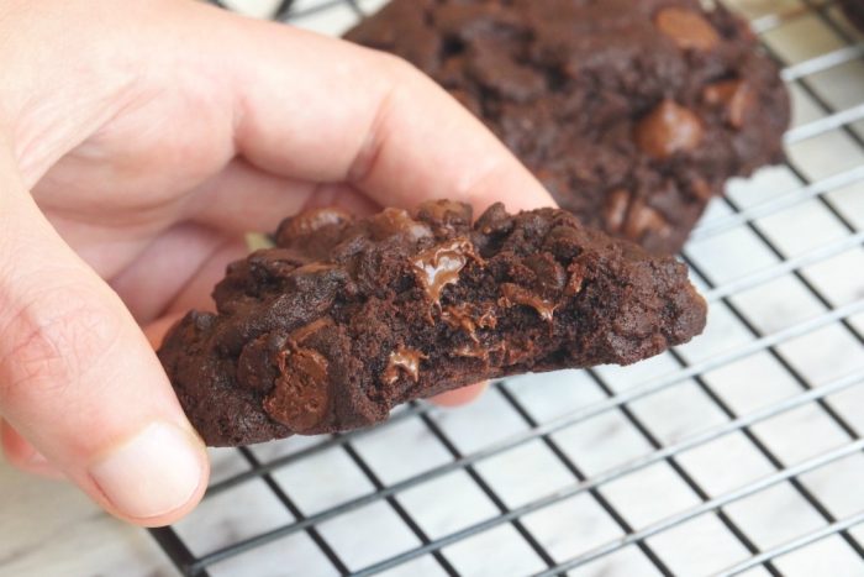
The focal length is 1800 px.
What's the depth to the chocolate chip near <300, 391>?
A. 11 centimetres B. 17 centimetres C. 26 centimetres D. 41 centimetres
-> C
